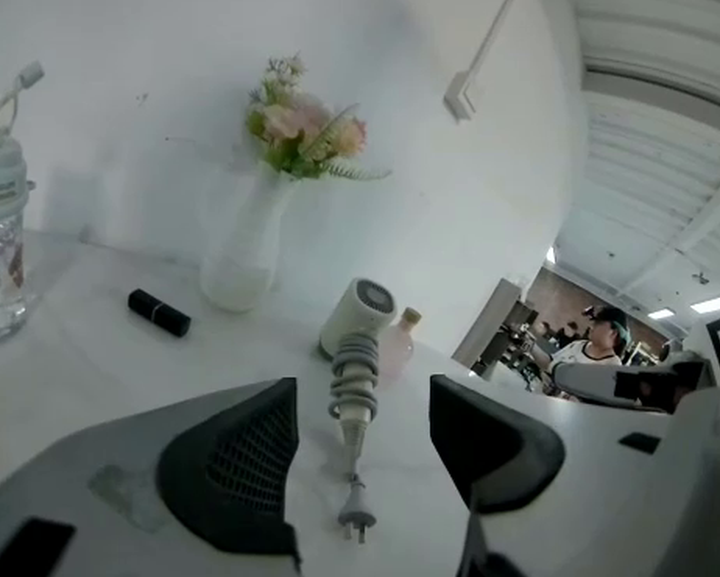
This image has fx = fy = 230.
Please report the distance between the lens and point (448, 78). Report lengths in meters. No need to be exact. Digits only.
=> 0.40
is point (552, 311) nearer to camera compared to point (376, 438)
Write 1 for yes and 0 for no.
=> 0
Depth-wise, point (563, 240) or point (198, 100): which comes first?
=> point (198, 100)
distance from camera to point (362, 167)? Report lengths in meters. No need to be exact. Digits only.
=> 0.42
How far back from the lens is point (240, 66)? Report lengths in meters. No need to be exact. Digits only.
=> 0.22
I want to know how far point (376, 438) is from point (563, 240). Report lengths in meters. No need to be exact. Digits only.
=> 4.62
